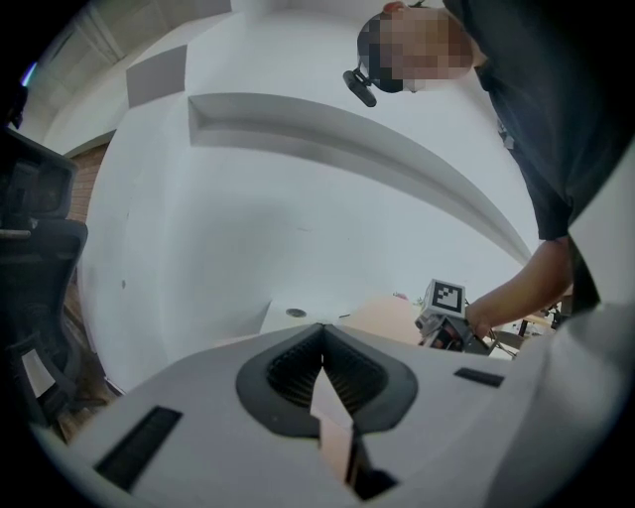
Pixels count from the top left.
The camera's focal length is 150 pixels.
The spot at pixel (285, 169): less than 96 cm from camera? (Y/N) Y
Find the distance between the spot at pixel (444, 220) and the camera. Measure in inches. 27.1 in
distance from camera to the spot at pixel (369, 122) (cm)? 44.4 cm
